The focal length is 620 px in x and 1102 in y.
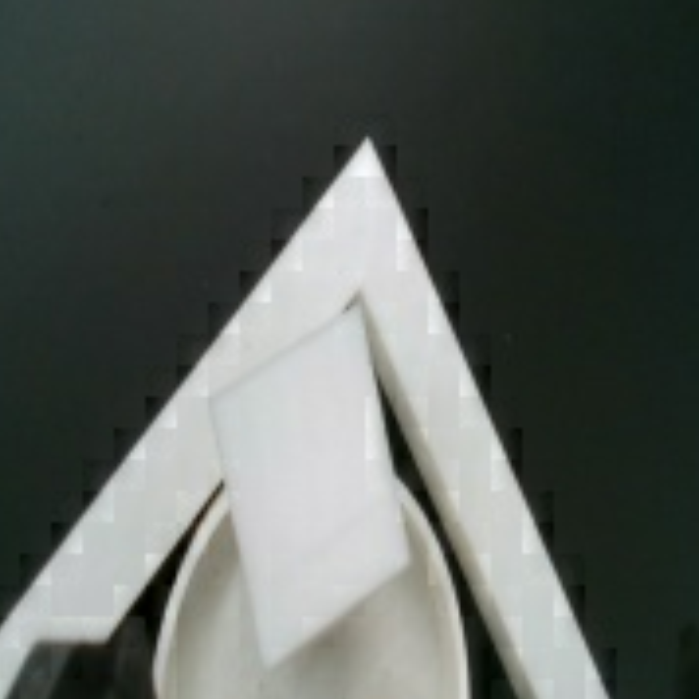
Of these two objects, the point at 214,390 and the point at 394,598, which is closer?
the point at 214,390

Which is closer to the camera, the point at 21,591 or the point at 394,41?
the point at 21,591

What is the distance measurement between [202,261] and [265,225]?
2.3cm

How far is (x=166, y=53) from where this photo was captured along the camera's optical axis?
0.219 metres

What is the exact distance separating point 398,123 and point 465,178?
2.9 centimetres

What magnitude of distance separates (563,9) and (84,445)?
20.2cm

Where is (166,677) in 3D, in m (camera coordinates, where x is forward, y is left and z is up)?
(0.186, 0.054, -0.055)

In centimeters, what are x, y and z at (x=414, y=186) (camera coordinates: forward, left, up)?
(23.5, -2.5, 3.5)

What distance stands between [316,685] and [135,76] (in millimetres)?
133

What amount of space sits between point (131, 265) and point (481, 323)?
128mm

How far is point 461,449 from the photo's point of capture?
20.5 centimetres

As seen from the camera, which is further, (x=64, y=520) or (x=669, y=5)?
(x=669, y=5)

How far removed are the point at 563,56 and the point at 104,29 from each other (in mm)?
172

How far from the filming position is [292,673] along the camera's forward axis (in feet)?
0.701

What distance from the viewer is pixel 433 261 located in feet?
0.773

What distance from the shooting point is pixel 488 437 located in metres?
0.207

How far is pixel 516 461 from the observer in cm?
24.0

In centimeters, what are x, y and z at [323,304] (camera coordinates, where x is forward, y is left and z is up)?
(19.7, 0.8, 0.8)

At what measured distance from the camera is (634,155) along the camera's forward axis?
253 millimetres

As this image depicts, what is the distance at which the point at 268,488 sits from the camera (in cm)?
13.9

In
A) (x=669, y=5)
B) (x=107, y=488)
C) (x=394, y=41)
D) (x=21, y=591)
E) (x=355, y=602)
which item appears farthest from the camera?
(x=669, y=5)

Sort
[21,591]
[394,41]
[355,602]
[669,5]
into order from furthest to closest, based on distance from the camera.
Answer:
1. [669,5]
2. [394,41]
3. [21,591]
4. [355,602]

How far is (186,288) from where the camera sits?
0.219 meters
